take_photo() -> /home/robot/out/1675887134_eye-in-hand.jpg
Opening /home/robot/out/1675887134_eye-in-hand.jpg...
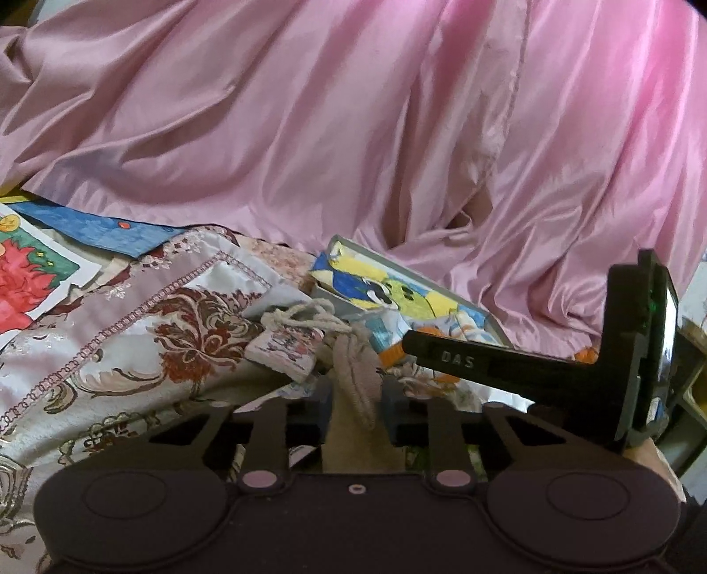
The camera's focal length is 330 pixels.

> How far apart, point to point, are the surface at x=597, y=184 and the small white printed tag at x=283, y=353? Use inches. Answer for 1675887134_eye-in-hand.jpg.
31.6 in
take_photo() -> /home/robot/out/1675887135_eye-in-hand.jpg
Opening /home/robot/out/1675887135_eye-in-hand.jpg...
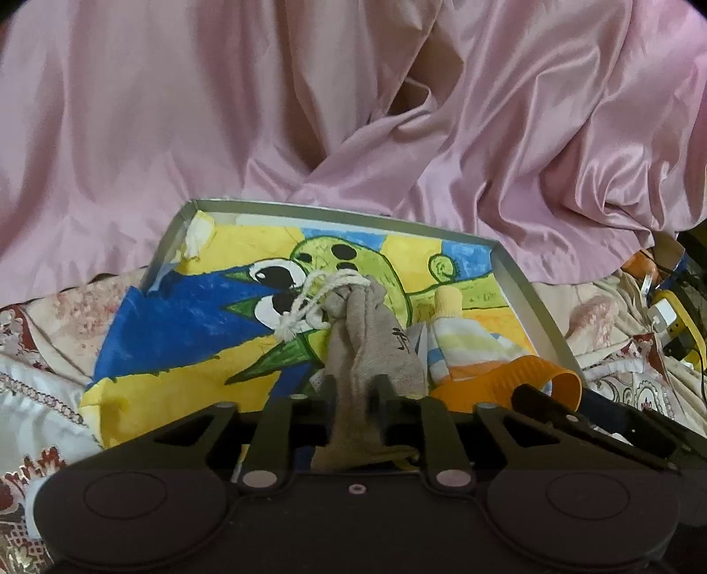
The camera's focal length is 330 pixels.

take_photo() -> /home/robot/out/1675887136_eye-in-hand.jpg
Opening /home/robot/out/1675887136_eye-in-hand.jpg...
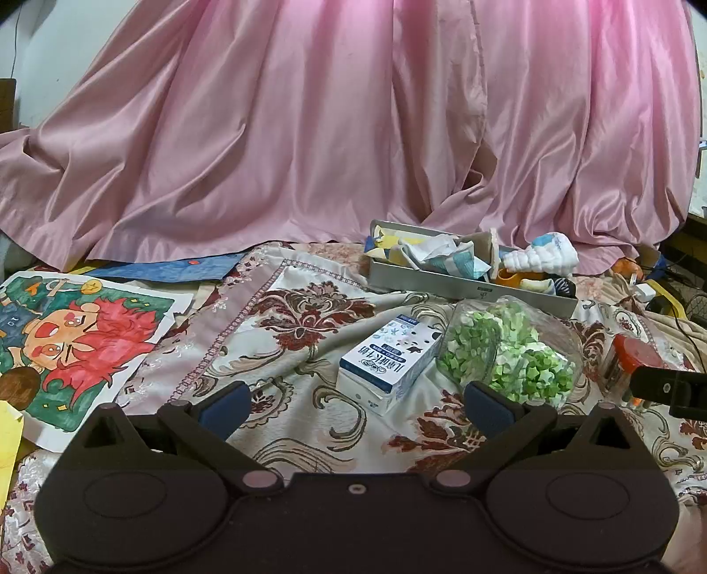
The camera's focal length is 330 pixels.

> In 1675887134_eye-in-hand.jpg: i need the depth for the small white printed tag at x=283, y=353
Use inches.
10.0 in
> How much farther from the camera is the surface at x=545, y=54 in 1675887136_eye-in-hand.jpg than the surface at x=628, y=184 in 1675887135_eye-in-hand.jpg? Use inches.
6.4 in
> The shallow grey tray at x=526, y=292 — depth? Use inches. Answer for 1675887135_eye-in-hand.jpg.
12.8 in
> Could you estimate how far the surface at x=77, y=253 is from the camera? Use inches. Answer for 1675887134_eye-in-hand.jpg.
9.9 in
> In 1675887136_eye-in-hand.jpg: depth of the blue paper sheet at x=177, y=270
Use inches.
16.6 in
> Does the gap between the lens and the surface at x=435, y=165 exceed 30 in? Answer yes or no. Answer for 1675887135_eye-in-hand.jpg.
no
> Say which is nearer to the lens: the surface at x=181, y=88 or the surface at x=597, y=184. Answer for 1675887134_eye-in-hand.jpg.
the surface at x=181, y=88
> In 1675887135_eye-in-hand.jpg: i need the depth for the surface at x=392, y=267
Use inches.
12.9 in
